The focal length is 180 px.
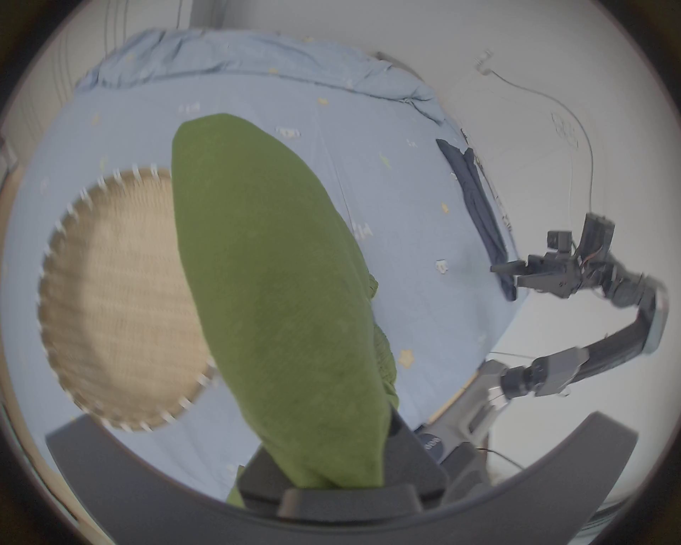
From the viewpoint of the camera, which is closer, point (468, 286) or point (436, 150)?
point (468, 286)

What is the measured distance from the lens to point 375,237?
0.34 m

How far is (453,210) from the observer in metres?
0.50

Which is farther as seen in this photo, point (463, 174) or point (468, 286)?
point (463, 174)

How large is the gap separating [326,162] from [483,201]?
743 millimetres

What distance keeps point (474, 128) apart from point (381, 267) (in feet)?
4.12

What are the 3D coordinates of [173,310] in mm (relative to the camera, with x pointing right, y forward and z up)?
(-205, 175, -48)

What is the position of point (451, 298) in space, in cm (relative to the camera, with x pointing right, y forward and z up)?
(26.8, 39.9, -6.2)

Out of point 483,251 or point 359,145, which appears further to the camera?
point 483,251

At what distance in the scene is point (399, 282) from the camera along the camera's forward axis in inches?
13.30

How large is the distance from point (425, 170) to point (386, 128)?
0.573 ft

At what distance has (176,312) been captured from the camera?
17.4 centimetres

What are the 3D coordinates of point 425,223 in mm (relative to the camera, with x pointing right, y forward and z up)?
(210, 418, 120)

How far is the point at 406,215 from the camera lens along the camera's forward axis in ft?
1.28

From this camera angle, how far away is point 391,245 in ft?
1.15

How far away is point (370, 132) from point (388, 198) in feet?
0.72

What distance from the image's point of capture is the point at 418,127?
573 millimetres

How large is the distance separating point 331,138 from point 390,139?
0.21 meters

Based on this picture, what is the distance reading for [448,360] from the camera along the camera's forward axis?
0.35m

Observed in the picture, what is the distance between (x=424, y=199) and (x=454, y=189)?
0.23 meters

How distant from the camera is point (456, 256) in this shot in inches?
17.63

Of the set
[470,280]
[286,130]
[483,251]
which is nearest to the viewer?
[286,130]

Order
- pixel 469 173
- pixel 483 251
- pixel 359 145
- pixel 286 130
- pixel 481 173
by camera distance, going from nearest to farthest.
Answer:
pixel 286 130 → pixel 359 145 → pixel 483 251 → pixel 469 173 → pixel 481 173
